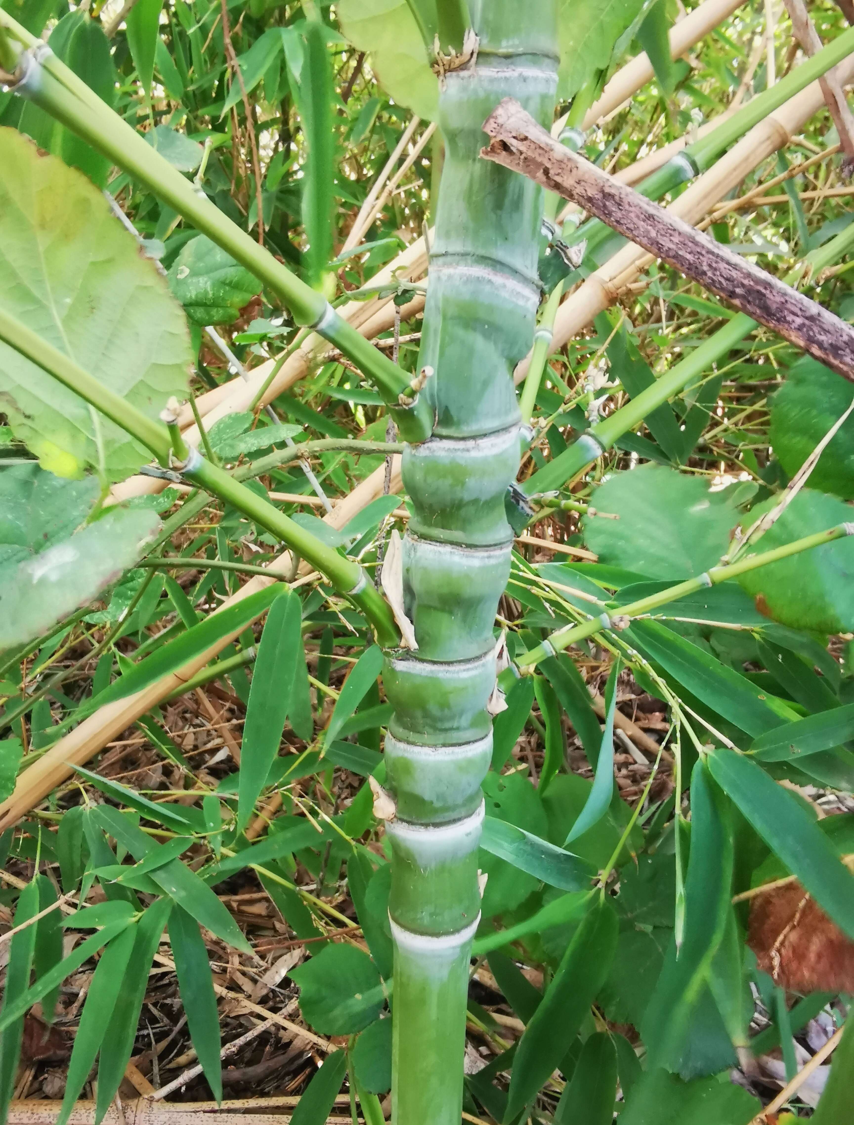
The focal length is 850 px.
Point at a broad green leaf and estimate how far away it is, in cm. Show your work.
Location: (698, 923)
Edge pixels: (664, 1064), (704, 765)
Apparent size = sqrt((704 - 664)**2 + (1064 - 765)**2) = 302 px
Real size ~ 15.0 cm
Depth = focal length * real size / apparent size = 850 * 15.0 / 302 = 42.2 cm
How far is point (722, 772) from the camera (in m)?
0.430
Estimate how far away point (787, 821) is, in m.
0.410
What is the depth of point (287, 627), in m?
0.467
